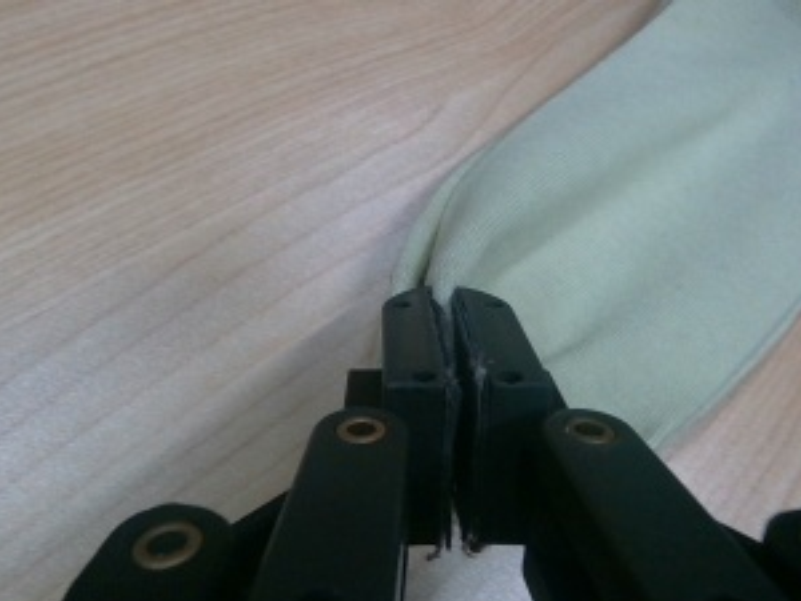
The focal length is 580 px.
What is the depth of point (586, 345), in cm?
10.8
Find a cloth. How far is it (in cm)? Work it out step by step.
Location: (660, 212)
Edge pixels: (578, 80), (784, 329)
Size in pixels = sqrt((784 - 578)**2 + (329 - 80)**2) = 323 px
Real size ~ 7.5 cm
Depth = focal length * real size / size in pixels = 580 * 7.5 / 323 = 13.5 cm
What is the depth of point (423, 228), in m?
0.118
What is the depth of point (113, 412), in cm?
10.4
